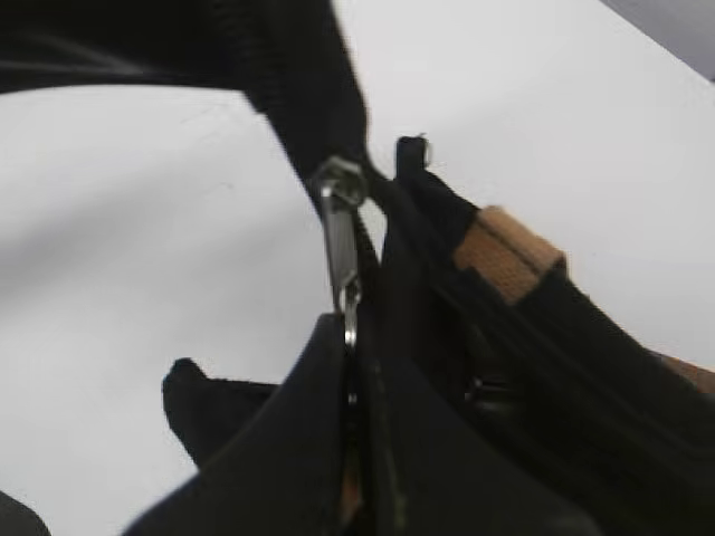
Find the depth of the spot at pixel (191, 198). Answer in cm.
42.0 centimeters
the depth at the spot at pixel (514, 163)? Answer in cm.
40.0 centimeters
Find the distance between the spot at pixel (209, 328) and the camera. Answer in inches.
14.4 inches
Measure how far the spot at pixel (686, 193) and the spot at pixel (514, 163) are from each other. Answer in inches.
4.5 inches
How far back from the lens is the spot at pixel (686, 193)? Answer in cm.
37.5 centimeters
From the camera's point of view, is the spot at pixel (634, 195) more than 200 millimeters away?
yep
